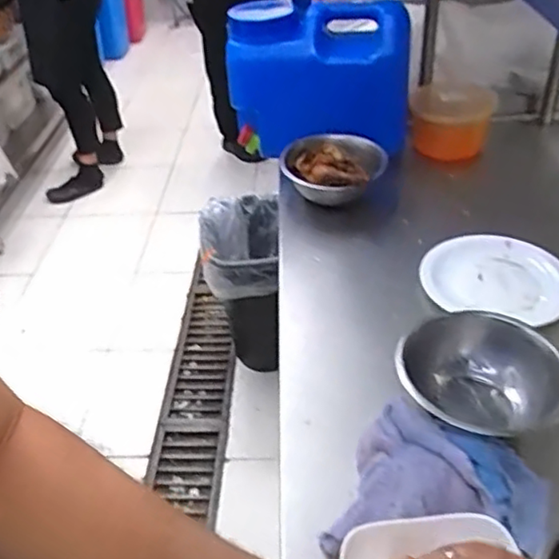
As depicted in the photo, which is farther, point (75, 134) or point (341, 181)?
point (75, 134)

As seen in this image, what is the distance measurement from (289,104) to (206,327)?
114.0 cm

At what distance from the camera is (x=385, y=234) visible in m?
0.945

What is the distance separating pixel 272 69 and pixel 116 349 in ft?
4.510

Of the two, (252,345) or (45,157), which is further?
(45,157)

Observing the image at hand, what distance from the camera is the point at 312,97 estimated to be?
1.028 metres

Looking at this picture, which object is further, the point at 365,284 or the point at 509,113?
the point at 509,113

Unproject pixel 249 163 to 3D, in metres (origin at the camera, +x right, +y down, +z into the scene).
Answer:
(-0.129, -0.490, 2.620)

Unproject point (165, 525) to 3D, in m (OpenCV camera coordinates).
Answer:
(-0.074, 0.160, 0.409)

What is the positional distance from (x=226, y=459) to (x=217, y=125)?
1572 millimetres

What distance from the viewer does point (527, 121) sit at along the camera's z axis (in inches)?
46.07

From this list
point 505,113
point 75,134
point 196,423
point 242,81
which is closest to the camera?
point 242,81

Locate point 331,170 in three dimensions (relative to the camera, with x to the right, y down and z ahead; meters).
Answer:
(0.080, -0.167, 0.957)

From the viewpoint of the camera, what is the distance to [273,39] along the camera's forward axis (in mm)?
1004

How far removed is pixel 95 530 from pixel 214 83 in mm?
2318

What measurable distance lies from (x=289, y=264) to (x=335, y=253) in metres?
0.072

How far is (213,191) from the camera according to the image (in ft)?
9.414

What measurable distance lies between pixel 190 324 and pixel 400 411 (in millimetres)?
1503

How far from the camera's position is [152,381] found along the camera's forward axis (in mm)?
1967

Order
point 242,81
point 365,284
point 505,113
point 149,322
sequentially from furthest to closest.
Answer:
point 149,322, point 505,113, point 242,81, point 365,284

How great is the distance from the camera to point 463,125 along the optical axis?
102.6 centimetres

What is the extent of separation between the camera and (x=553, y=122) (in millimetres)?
1160

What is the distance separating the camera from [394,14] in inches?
37.65
